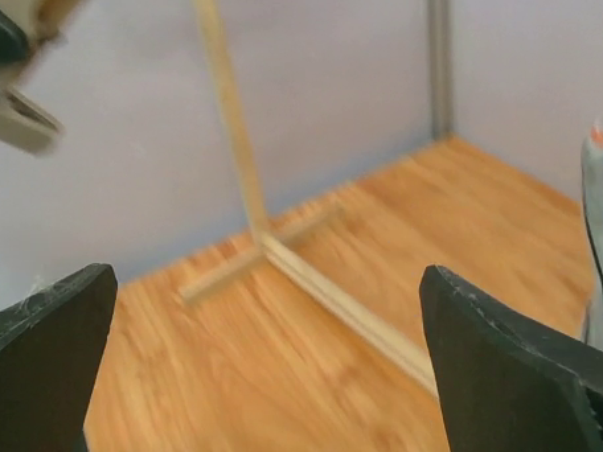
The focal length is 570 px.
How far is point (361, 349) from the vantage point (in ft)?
2.16

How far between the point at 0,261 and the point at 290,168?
43.8cm

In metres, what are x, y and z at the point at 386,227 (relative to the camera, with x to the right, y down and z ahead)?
(0.122, 0.002, 0.824)

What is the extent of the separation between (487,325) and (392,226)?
72.6cm

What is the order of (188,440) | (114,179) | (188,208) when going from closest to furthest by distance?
(188,440)
(114,179)
(188,208)

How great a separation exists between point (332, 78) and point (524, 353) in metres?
0.81

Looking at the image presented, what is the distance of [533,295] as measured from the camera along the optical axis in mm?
678

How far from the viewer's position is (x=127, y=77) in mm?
717

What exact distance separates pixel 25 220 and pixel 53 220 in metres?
0.04

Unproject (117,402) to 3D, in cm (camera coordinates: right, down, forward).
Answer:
(-21.1, 20.1, 65.1)

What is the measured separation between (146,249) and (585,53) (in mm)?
652

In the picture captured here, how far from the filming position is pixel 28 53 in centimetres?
21.6

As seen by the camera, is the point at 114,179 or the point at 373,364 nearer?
the point at 373,364

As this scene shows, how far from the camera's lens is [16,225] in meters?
0.75

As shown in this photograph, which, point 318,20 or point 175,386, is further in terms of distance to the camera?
point 318,20

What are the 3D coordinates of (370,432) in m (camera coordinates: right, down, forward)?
(0.069, 0.205, 0.572)

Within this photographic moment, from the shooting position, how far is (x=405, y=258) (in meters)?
0.77

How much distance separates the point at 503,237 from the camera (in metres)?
0.77

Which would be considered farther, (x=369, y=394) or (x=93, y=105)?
(x=93, y=105)

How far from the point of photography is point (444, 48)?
0.90 meters

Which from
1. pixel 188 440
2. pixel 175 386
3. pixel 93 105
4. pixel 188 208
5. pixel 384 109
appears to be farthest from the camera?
pixel 384 109

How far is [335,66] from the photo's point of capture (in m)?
0.85

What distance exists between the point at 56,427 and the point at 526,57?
801 millimetres
